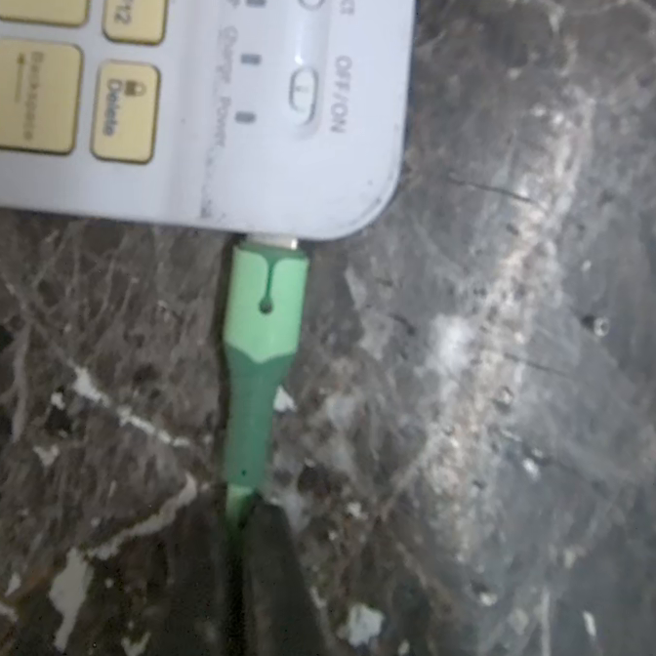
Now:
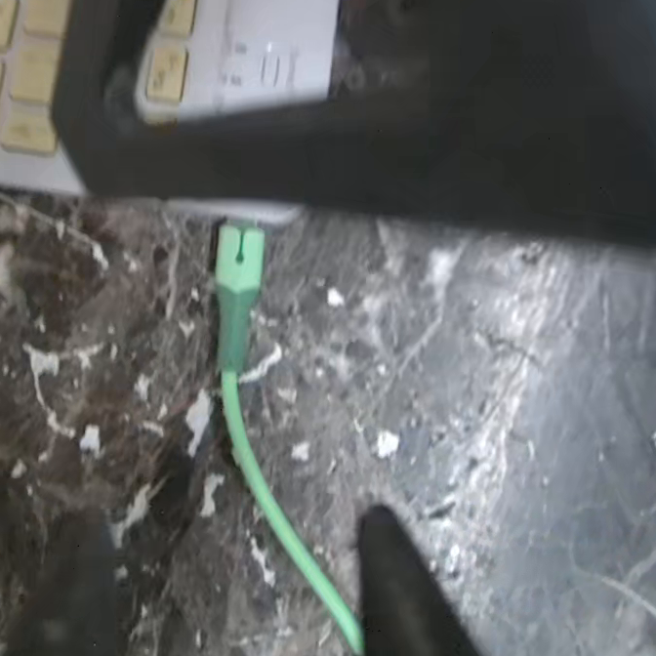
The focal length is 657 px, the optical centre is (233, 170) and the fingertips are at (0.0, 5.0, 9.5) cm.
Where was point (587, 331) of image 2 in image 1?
out of view
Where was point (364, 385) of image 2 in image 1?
[327, 534]
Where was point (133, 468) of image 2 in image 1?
out of view
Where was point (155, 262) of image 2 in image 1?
out of view
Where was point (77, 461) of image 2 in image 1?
out of view
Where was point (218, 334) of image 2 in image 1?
[95, 462]
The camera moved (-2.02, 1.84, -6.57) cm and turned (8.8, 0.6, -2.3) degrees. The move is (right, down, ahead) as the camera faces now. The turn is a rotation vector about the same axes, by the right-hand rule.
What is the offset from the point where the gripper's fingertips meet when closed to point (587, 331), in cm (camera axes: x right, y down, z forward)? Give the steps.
In image 1: out of view, so can't triangulate
Estimated depth ≈ 15.7 cm
Right of the camera ≈ 8.5 cm
Down from the camera ≈ 3.6 cm
From the fingertips = (right, down, depth) − fingertips = (8.5, 3.6, 15.7) − (0.0, 5.0, 9.5) = (8.5, -1.4, 6.2) cm
Between the fingers? no
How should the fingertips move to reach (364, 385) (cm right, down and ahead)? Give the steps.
In image 1: (327, 534)
Lens distortion: small
Without the rotation = (327, 534) rotated by (-8.8, -0.6, 2.3) degrees = (311, 683)
Shift in y = 683 − 385 = 298 px
Pixels from centre = 683 − 170 = 513 px
Depth = (focal length × move down − pixels from centre × move ahead) / shift = (657 × 1.84 − 513 × (-6.57)) / 298 = (1208.88 − (-3370.41)) / 298 = 4579.29 / 298 = 15.4 cm
Right of the camera ≈ 3.1 cm
Down from the camera ≈ 4.7 cm
From the fingertips = (right, down, depth) − fingertips = (3.1, 4.7, 15.4) − (0.0, 5.0, 9.5) = (3.1, -0.3, 5.9) cm
Between the fingers? no
